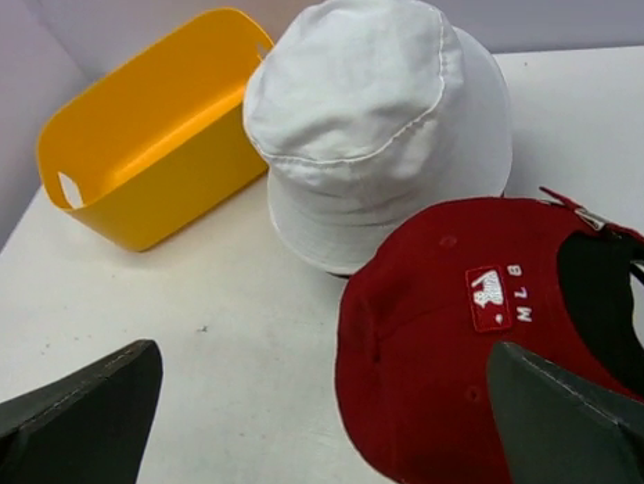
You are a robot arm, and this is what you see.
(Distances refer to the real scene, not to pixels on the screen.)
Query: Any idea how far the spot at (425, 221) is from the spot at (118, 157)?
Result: Around 622mm, point to point.
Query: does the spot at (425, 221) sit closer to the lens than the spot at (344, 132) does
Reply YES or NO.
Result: YES.
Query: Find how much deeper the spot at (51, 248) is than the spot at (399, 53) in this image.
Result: The spot at (51, 248) is 394mm farther back.
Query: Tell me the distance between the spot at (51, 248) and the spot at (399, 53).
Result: I get 597mm.
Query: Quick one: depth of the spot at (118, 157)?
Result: It's roughly 784mm from the lens.
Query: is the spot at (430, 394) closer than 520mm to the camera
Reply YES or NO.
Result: YES.
